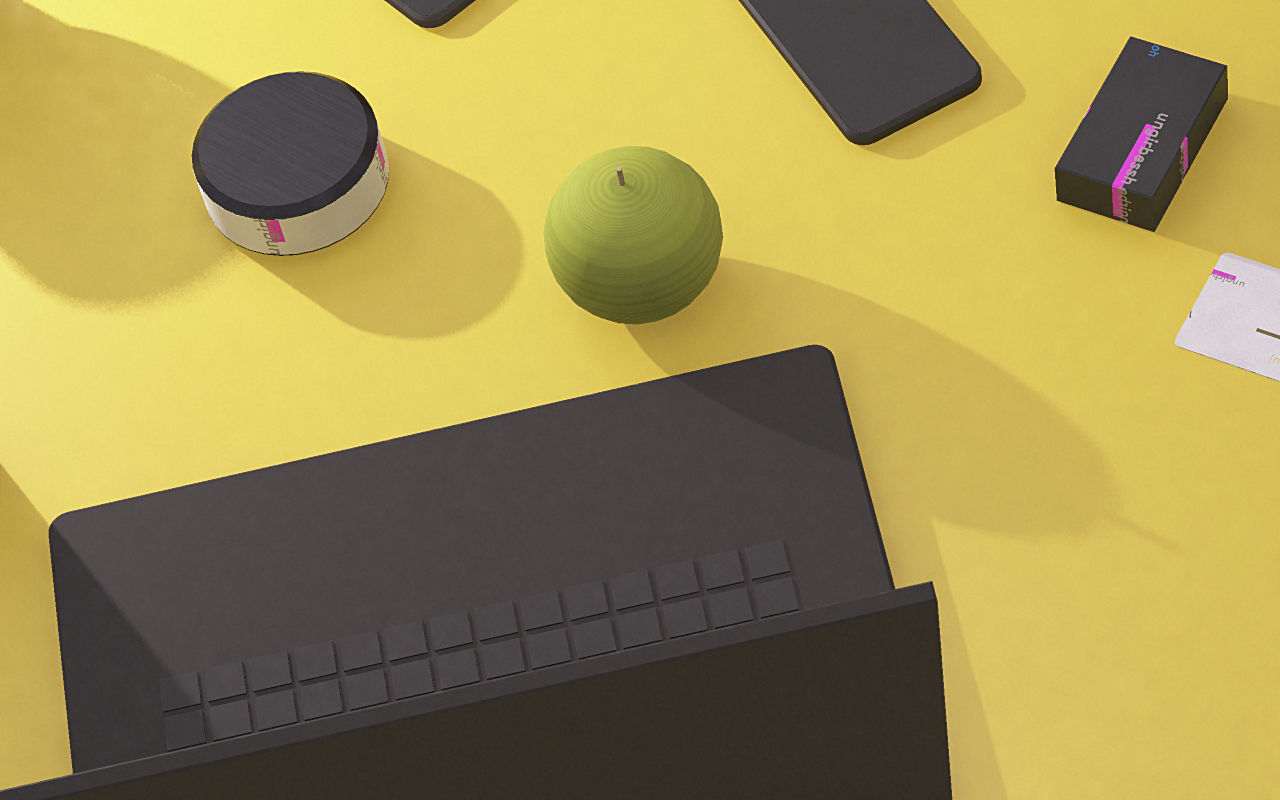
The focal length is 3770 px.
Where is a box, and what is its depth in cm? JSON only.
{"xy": [1141, 133], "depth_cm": 163.4}
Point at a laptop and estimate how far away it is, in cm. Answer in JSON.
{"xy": [508, 596], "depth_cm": 155.3}
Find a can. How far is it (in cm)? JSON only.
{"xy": [290, 163], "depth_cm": 167.5}
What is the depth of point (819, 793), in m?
1.428
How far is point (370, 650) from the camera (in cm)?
154.6
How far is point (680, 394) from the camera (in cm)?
160.1
